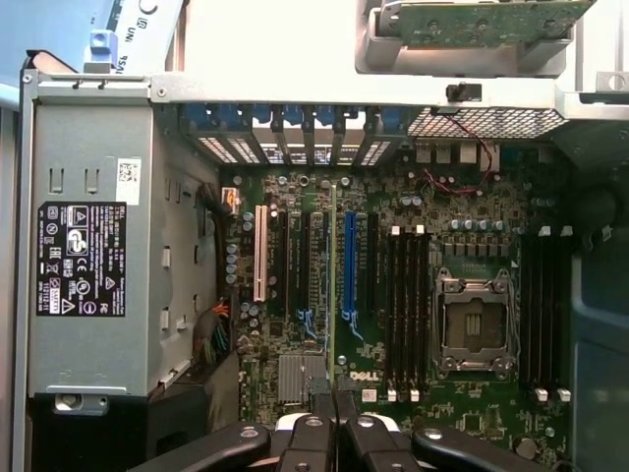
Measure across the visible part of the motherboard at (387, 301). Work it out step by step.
Physical size ~ 30.4 cm
Endpoints: (238, 300), (566, 304)
Apparent size = sqrt((566 - 238)**2 + (304 - 300)**2) = 328 px
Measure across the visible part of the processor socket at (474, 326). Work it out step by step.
Physical size ~ 8.3 cm
Endpoints: (474, 369), (475, 279)
Apparent size = sqrt((475 - 474)**2 + (369 - 279)**2) = 90 px
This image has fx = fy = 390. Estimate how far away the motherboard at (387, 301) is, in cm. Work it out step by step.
Depth = focal length * physical size / apparent size = 390 * 30.4 / 328 = 36.1 cm
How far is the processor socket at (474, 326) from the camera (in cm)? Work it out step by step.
Depth = focal length * physical size / apparent size = 390 * 8.3 / 90 = 36.0 cm
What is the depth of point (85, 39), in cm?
35.3
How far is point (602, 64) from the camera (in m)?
0.383
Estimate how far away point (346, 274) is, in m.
0.352
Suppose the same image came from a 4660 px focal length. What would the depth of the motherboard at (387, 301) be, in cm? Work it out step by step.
Depth = focal length * physical size / apparent size = 4660 * 30.4 / 328 = 431.9 cm
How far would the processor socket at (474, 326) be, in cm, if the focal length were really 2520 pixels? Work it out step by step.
Depth = focal length * physical size / apparent size = 2520 * 8.3 / 90 = 232.4 cm
